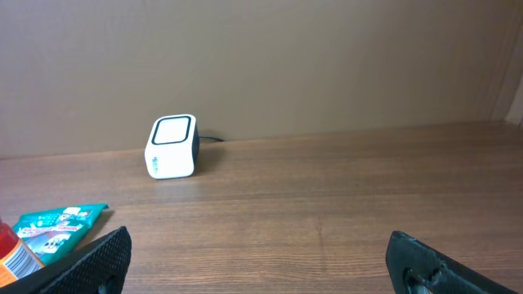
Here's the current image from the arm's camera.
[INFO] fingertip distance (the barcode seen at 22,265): 23.0 centimetres
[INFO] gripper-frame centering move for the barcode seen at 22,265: left: 19.0 centimetres, then down: 10.3 centimetres
